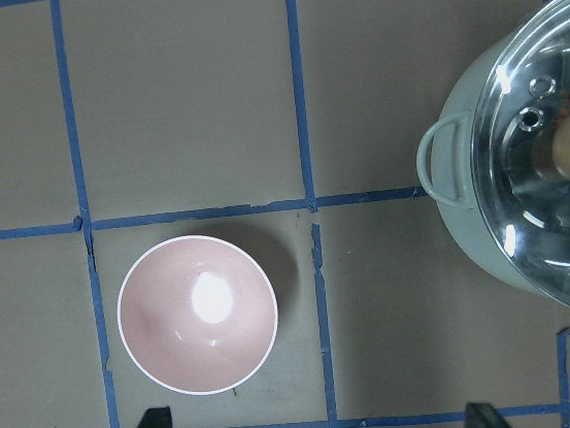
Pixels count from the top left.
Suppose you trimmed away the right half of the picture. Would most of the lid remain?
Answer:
no
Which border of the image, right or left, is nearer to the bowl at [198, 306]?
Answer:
left
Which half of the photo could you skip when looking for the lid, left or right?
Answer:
left
